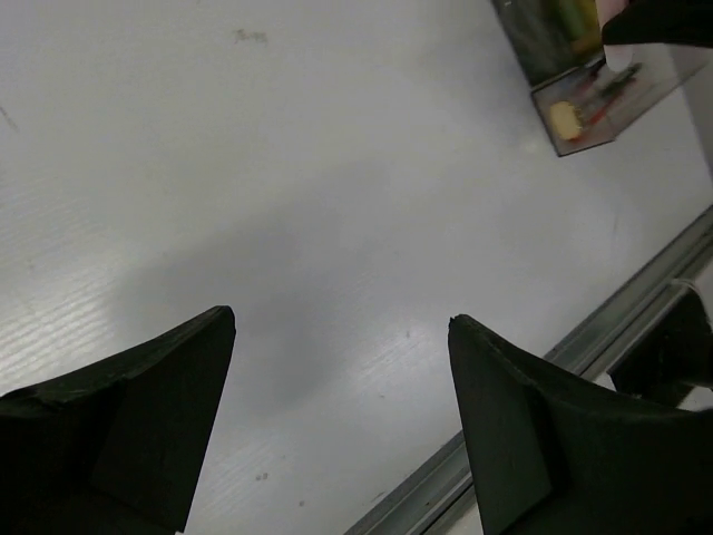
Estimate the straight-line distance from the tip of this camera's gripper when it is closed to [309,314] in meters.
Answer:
0.20

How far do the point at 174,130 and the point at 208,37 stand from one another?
7.8cm

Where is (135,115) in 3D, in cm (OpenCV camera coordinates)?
(-15.3, -10.8, 29.9)

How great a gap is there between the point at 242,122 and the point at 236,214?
71mm

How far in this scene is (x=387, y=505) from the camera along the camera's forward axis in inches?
14.56

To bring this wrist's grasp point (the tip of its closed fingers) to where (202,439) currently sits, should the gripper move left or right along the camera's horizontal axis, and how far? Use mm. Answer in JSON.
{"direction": "left", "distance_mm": 38}

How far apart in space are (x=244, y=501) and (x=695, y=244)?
65.2 cm

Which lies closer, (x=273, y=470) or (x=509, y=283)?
(x=273, y=470)

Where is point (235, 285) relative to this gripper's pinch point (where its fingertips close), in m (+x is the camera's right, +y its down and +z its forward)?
(-0.083, -0.006, 0.174)

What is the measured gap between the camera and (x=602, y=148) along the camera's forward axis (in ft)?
1.69

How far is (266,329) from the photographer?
1.090 feet

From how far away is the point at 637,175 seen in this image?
543 millimetres

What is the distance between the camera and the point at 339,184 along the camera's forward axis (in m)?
0.36

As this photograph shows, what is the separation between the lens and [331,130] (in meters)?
0.36

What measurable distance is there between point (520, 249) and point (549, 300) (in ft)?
0.22

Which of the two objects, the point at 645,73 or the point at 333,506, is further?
the point at 645,73

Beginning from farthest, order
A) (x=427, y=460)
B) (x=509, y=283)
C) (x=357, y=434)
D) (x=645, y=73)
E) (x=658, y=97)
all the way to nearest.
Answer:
(x=645, y=73) > (x=658, y=97) > (x=509, y=283) > (x=427, y=460) > (x=357, y=434)

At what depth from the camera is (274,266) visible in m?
0.34

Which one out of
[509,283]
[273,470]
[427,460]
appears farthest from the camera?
[509,283]

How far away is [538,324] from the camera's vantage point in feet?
1.50

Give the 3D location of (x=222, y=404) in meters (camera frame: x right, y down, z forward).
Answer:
(-0.097, 0.096, 0.315)

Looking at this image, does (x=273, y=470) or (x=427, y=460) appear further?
(x=427, y=460)

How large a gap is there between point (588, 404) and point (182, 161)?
306 mm

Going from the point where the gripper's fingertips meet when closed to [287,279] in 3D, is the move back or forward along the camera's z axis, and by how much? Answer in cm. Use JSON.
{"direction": "forward", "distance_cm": 19.2}

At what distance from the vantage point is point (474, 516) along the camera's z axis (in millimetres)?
400

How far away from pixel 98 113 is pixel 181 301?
13.7 cm

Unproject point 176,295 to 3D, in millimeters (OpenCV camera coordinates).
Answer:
(-126, 17, 305)
